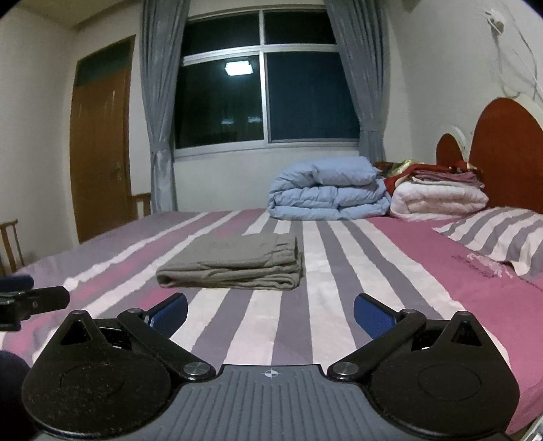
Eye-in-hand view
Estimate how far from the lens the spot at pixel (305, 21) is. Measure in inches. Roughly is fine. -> ~65 in
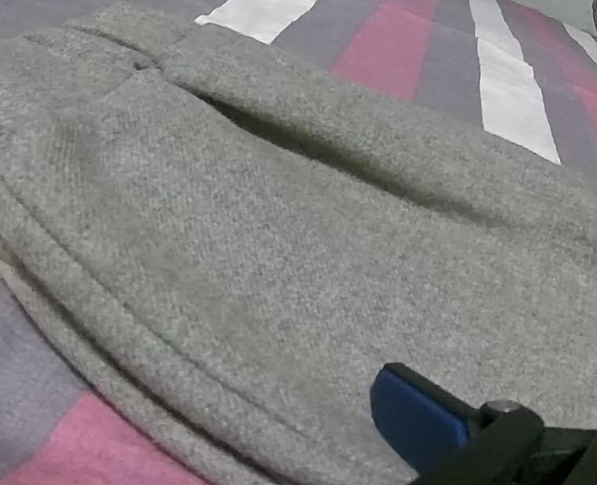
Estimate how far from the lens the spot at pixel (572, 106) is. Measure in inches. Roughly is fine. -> ~18 in
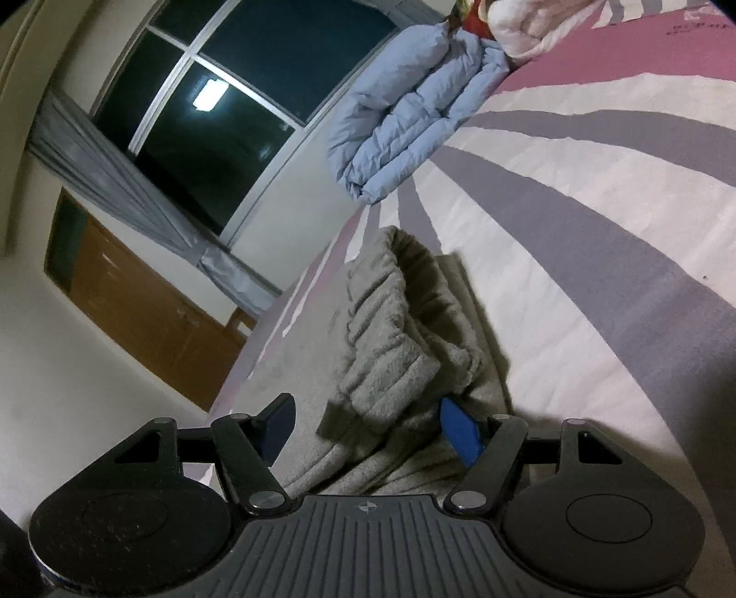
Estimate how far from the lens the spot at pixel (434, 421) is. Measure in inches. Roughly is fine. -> ~5 in
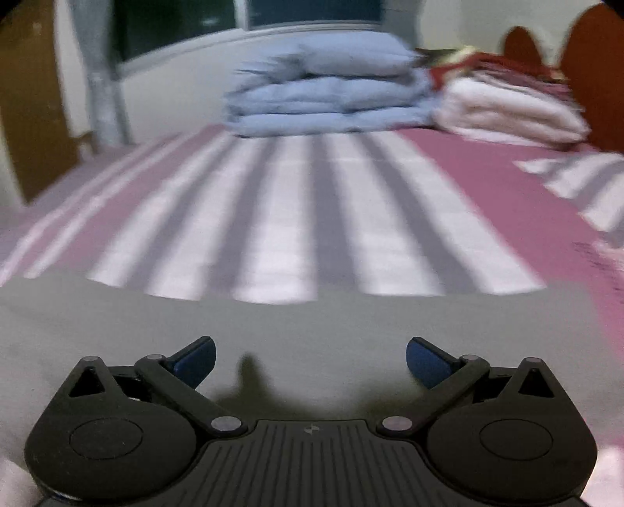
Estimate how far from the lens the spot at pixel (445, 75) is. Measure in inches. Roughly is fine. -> ~21 in
